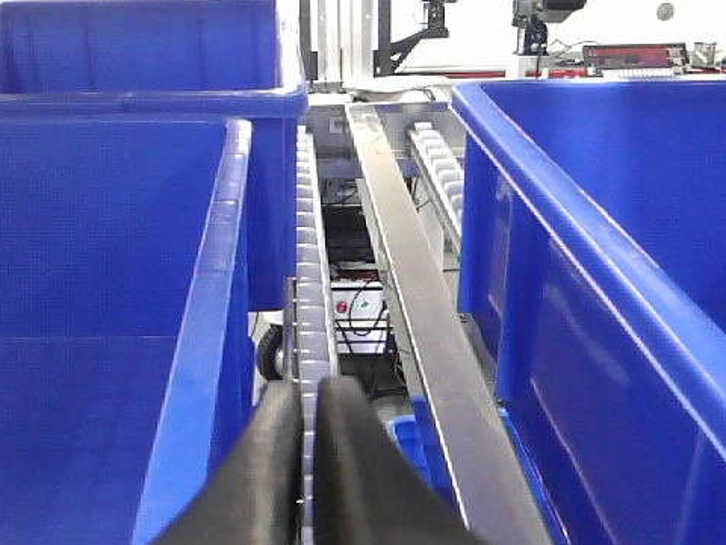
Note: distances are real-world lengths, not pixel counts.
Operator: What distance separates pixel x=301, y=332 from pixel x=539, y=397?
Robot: 7.7 inches
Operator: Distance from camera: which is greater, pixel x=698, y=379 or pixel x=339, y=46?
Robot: pixel x=339, y=46
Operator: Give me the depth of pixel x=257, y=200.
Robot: 19.9 inches
